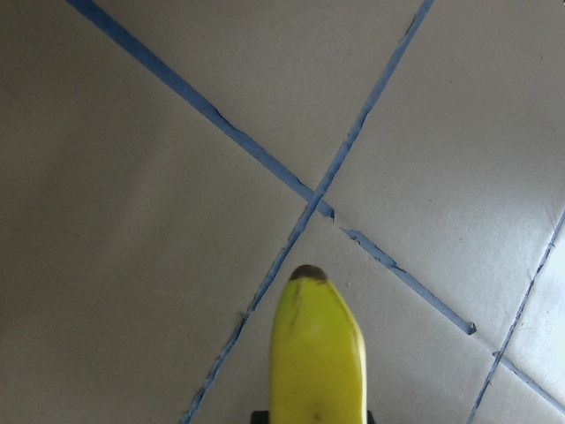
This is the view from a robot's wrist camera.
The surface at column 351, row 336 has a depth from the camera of 5 in.
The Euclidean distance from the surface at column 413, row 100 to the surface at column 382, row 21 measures 3 in.
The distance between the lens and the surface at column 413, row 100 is 15 in.
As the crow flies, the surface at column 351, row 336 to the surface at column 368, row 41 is 11 in.
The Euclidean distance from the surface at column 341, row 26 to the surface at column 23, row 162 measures 10 in.
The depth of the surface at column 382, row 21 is 14 in.
